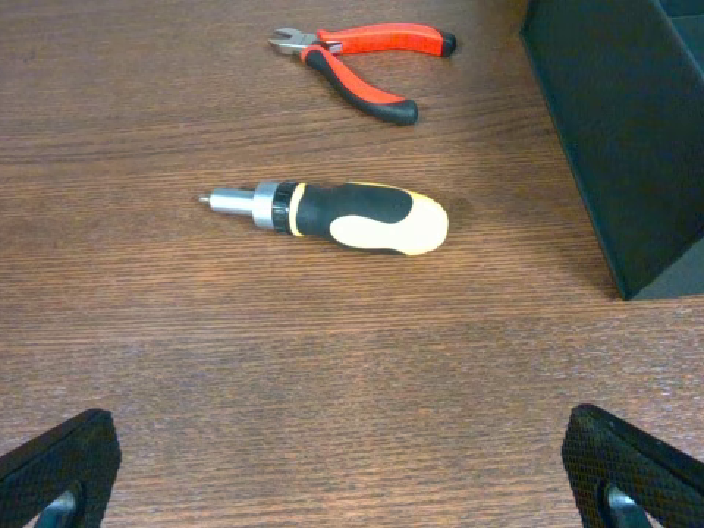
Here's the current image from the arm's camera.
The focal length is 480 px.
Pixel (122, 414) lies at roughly 19 centimetres from the camera.
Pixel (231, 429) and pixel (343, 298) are 7 centimetres apart.
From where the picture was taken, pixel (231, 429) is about 19 centimetres away.
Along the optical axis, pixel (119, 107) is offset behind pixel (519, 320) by 7 centimetres.
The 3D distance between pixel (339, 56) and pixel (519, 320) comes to 19 centimetres.
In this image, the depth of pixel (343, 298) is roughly 21 centimetres.
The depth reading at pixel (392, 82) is 28 centimetres.
